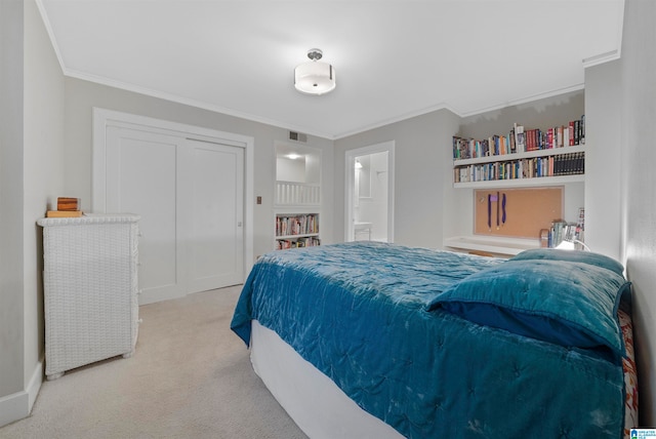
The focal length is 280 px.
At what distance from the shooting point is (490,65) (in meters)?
2.56

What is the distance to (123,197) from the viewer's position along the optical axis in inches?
119

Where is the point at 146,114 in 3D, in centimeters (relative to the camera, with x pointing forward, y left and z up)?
(313, 206, 119)

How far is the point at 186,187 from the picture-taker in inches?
136

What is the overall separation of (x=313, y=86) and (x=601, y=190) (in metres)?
2.60

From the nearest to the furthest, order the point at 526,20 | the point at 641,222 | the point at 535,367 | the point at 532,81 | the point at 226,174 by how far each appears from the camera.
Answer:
the point at 535,367 < the point at 641,222 < the point at 526,20 < the point at 532,81 < the point at 226,174

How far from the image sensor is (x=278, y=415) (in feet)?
4.95

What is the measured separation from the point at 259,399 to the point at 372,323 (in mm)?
1068

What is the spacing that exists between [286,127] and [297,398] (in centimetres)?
375

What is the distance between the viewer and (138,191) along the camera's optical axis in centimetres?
313

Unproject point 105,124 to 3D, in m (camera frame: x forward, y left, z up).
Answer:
(2.89, 2.32, 0.99)

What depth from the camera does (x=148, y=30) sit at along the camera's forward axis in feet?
6.90

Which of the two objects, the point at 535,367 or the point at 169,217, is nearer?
the point at 535,367

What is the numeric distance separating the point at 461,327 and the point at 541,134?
3.17 m

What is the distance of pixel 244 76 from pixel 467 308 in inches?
114

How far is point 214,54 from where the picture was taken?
7.91ft

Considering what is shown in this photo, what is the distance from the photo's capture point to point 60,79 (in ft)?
8.36

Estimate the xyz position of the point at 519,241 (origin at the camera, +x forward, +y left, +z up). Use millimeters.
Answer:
(3365, -2323, -268)

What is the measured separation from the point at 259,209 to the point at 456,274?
10.5 feet

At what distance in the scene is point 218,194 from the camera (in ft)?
12.3

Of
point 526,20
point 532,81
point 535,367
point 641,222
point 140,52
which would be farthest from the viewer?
point 532,81

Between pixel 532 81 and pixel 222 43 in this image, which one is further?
pixel 532 81

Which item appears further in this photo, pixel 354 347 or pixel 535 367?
pixel 354 347
